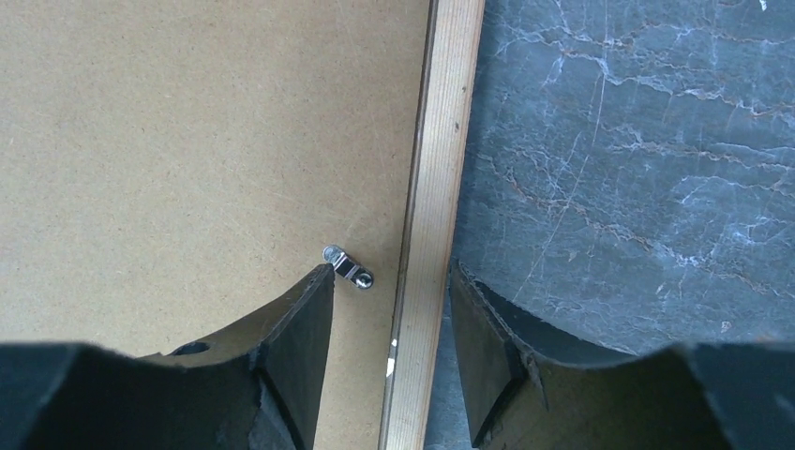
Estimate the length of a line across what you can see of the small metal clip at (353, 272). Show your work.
Actual size ~ 2.4 cm
Edge pixels: (324, 248), (370, 286)
Size in the image = sqrt((370 - 324)**2 + (286 - 248)**2) = 60 px
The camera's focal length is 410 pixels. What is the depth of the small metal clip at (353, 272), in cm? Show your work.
Distance from the camera = focal length * actual size / size in the image = 410 * 2.4 / 60 = 16.4 cm
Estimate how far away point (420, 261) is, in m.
0.15
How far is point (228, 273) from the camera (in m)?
0.17
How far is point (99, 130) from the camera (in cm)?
16.0
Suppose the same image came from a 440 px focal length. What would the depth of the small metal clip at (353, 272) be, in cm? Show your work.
Distance from the camera = focal length * actual size / size in the image = 440 * 2.4 / 60 = 17.6 cm
